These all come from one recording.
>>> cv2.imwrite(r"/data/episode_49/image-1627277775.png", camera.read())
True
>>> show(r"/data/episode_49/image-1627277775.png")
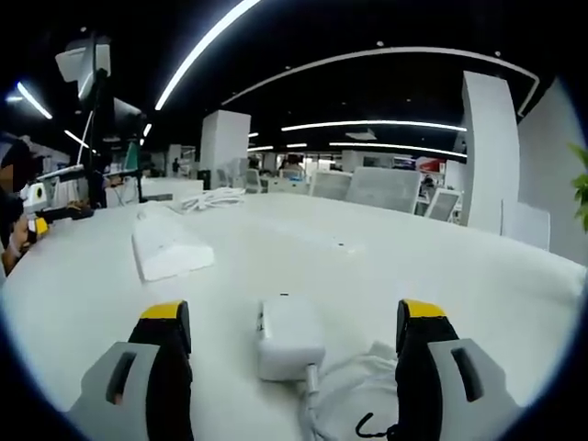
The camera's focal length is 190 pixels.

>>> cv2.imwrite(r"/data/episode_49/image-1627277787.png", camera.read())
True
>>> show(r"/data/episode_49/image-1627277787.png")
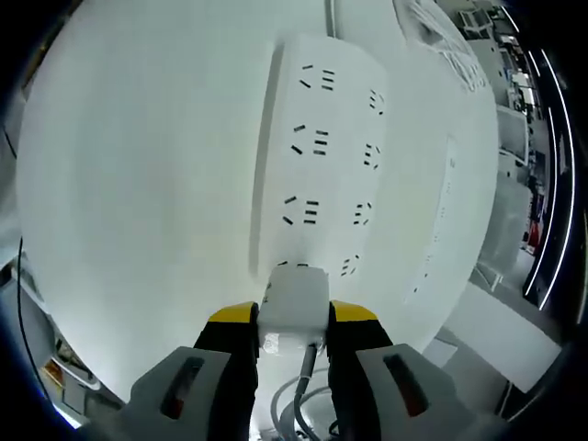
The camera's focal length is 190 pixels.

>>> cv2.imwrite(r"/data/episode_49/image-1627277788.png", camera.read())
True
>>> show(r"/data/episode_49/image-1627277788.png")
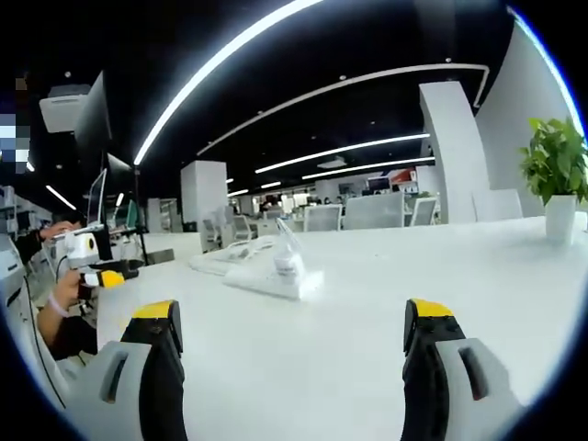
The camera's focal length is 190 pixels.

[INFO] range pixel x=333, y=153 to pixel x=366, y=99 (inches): 79.9
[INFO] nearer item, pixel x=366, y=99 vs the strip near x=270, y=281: strip near x=270, y=281
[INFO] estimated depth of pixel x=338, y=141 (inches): 175.0
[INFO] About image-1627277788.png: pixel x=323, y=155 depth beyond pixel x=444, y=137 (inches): 114.6
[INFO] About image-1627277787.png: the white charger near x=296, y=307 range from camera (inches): 3.6
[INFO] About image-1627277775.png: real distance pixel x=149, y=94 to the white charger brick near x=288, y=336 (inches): 201.1
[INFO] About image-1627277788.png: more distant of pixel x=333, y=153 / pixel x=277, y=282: pixel x=333, y=153
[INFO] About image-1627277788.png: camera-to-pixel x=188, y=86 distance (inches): 68.3
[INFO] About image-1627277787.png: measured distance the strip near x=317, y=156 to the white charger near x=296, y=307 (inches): 3.6
